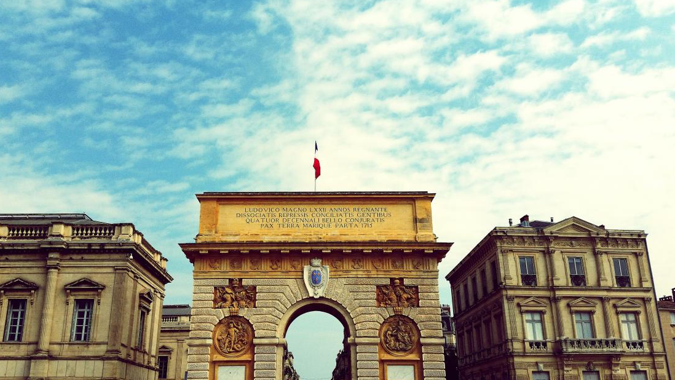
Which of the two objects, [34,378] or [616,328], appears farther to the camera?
[616,328]

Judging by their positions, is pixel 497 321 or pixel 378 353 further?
pixel 497 321

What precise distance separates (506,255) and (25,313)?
90.4 feet

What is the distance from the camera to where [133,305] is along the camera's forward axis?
96.9ft

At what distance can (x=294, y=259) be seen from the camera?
27.0 metres

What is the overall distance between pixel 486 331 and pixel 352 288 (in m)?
17.8

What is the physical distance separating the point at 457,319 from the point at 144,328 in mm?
27031

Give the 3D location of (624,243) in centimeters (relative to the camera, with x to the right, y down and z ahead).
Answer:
(1878, 352, 3823)

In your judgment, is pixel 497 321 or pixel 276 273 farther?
pixel 497 321

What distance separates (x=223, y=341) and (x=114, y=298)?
242 inches

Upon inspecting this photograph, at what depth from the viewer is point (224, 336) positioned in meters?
26.1

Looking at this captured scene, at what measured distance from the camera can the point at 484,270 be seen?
4068 centimetres

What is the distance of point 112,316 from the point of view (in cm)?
2748

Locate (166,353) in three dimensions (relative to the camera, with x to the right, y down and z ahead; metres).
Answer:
(-13.28, 12.70, 44.91)

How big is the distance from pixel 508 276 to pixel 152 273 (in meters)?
21.7

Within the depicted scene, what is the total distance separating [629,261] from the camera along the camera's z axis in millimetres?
38024

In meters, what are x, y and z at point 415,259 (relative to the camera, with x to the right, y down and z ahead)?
(3.68, 3.25, 27.27)

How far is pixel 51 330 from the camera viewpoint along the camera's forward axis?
2705 cm

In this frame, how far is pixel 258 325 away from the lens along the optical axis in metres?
26.1

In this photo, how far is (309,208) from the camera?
28.1 m

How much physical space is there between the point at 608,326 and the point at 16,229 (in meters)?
34.3
